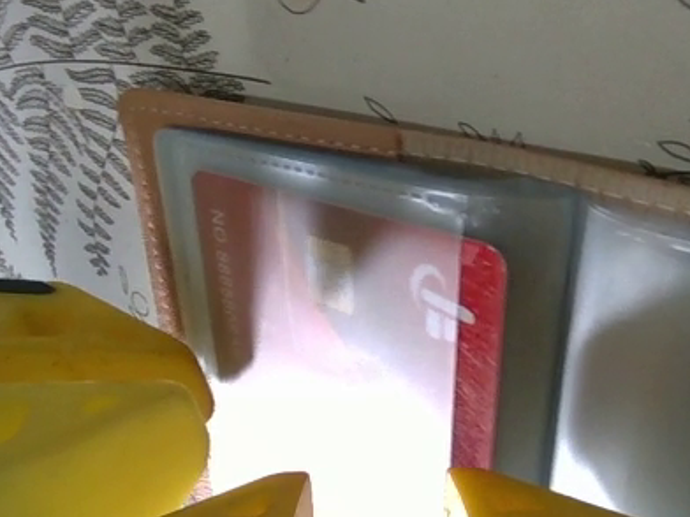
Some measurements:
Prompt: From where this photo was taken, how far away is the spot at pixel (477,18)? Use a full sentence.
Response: The distance between the camera and the spot at pixel (477,18) comes out to 8.3 cm.

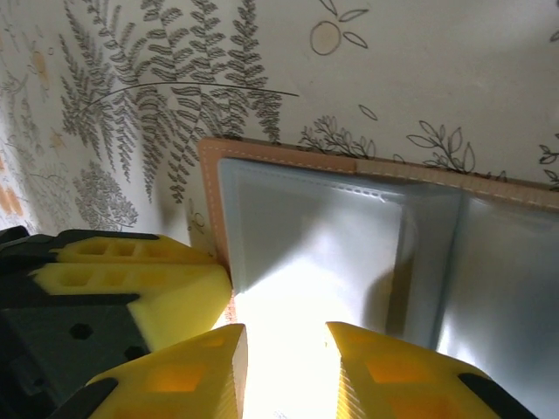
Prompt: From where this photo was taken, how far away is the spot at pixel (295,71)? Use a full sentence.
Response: The distance between the camera and the spot at pixel (295,71) comes out to 9.3 cm.

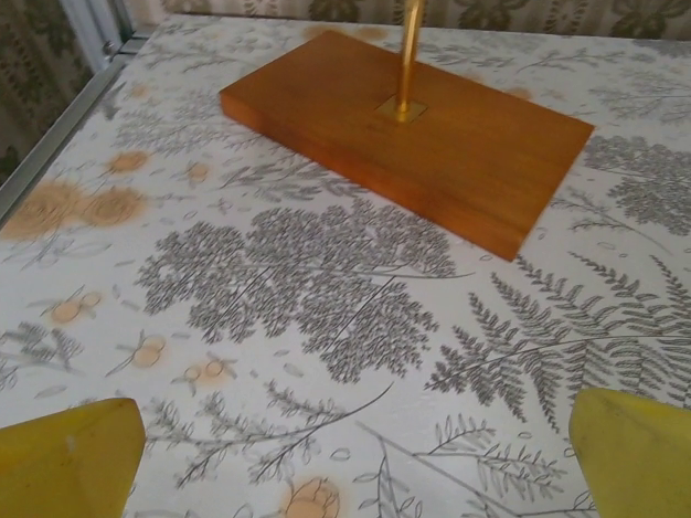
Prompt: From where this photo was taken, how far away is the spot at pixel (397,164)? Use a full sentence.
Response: The distance between the camera and the spot at pixel (397,164) comes out to 24.3 cm.

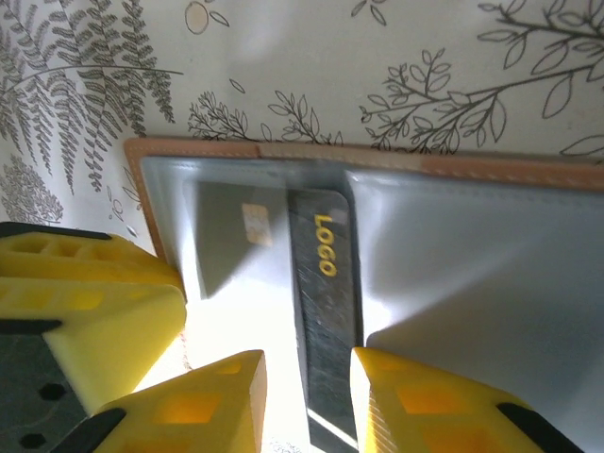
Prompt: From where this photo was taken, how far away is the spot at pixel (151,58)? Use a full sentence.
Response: The distance between the camera and the spot at pixel (151,58) comes out to 11.3 cm.

